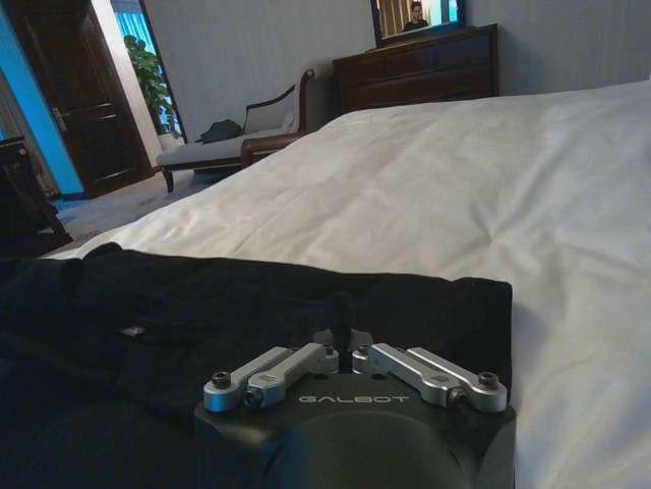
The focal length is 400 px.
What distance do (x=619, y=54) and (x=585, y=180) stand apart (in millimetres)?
2987

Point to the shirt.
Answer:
[203,295]

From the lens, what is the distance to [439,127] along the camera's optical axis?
1016 mm

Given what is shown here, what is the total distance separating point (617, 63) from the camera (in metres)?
2.689

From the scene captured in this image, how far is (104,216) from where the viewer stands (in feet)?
11.750

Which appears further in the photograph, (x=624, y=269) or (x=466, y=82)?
(x=466, y=82)

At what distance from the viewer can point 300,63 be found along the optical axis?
356.3 cm

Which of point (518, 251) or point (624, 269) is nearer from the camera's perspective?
point (624, 269)

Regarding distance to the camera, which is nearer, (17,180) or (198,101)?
(17,180)

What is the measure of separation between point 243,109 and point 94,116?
5.793ft

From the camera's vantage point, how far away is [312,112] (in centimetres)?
308.7

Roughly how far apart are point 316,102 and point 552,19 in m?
1.735

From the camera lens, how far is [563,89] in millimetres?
2863

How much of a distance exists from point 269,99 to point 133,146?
1977 millimetres

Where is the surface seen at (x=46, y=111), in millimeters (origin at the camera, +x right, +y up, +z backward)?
(-2794, 1391, -4021)

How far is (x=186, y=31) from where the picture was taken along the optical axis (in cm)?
389.1

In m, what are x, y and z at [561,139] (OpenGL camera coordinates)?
(0.416, 0.187, -0.679)

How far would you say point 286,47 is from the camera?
3.555m
